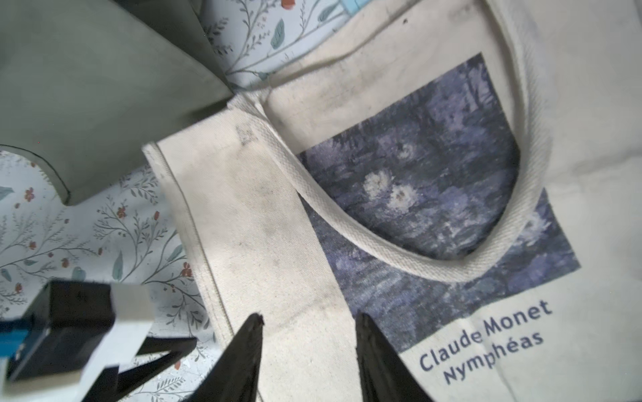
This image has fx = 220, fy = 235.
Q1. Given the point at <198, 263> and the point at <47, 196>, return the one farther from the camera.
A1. point at <47, 196>

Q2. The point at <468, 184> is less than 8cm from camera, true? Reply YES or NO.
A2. NO

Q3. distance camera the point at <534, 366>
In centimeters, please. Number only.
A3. 17

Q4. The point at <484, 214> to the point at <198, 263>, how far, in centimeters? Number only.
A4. 23

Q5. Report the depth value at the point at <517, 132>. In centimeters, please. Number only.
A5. 16

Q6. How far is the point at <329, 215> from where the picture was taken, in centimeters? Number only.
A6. 17

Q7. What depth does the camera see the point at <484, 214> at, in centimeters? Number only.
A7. 17

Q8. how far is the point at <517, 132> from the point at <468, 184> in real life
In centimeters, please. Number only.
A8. 5

